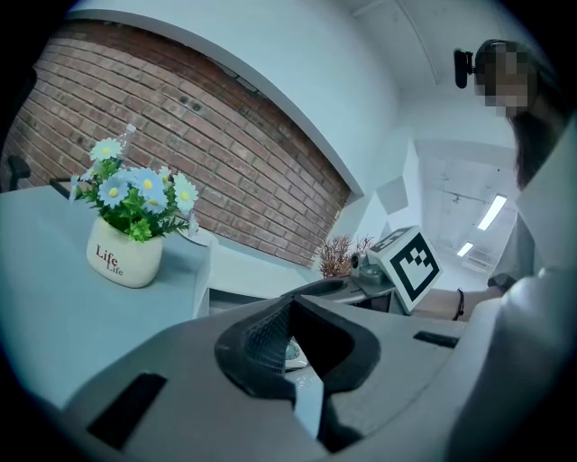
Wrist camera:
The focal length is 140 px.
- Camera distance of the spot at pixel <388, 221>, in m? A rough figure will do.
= 1.23
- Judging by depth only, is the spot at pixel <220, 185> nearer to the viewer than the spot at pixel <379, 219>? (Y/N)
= Y.
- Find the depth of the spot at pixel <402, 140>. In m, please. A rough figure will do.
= 0.79
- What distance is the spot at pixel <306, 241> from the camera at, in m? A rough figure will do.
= 0.91
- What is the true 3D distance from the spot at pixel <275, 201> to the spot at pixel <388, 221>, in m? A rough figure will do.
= 1.20
